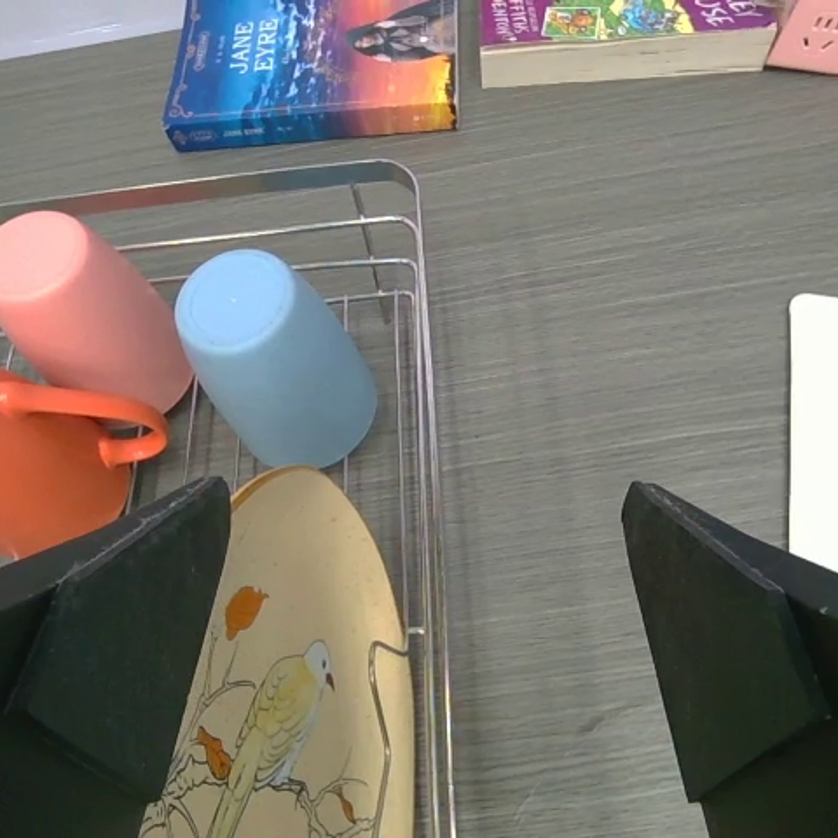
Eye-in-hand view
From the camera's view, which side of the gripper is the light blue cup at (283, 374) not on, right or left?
right
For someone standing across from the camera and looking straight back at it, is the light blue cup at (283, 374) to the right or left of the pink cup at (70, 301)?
left
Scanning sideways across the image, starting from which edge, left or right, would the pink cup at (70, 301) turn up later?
right
